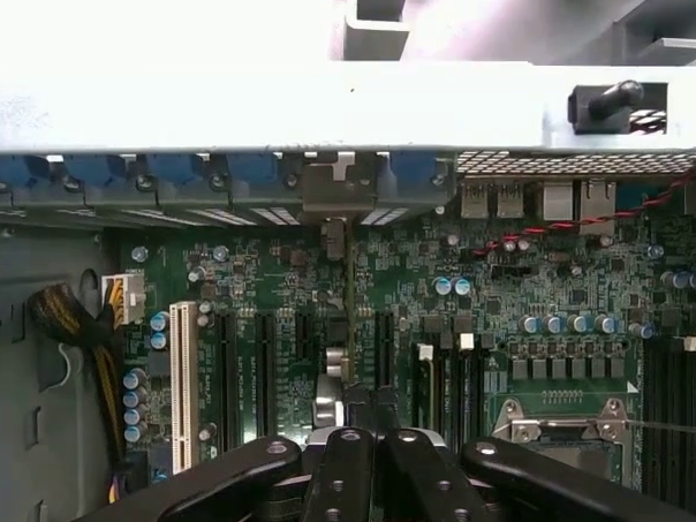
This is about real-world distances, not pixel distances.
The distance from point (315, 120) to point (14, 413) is 16 cm.
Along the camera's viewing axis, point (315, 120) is 9 cm out.
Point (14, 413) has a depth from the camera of 16 cm.
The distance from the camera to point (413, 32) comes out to 25 cm.
